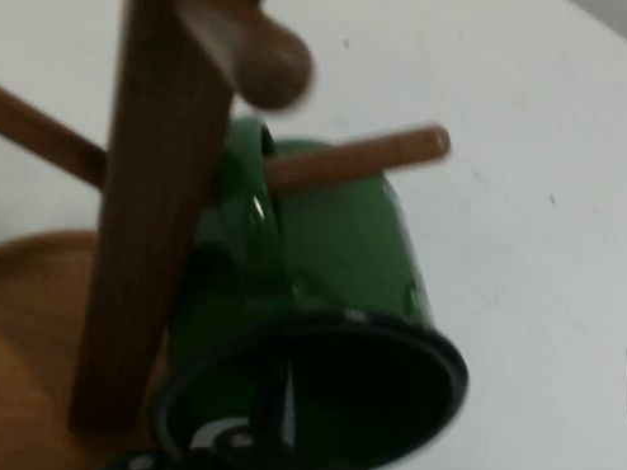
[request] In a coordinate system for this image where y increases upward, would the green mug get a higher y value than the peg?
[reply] No.
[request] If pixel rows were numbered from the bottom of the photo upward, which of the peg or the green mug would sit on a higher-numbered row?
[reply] The peg.
